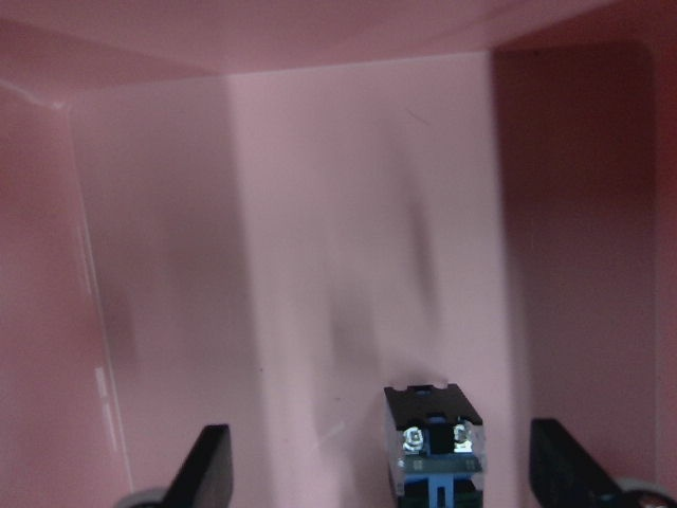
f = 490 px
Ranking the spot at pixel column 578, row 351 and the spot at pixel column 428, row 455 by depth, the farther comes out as the spot at pixel column 578, row 351.
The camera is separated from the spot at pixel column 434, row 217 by 19 cm.
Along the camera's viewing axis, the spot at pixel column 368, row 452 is 20 cm out.
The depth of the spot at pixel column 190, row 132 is 18 cm.
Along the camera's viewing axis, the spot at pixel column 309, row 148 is 18 cm out.
